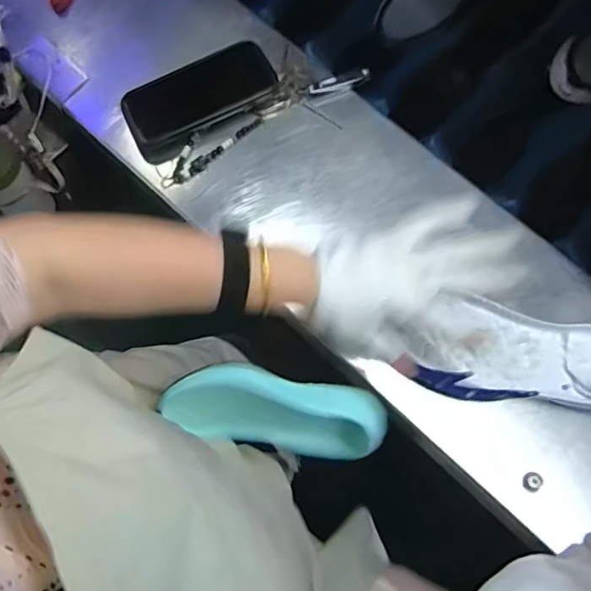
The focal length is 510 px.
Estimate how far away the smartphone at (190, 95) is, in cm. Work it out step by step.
Edges: (131, 135), (271, 65)
Actual span across the view ~ 17.4 cm
Span in the image = sqrt((271 - 131)**2 + (135 - 65)**2) = 157 px
Distance from the camera = focal length * actual span / span in the image = 510 * 17.4 / 157 = 56.5 cm
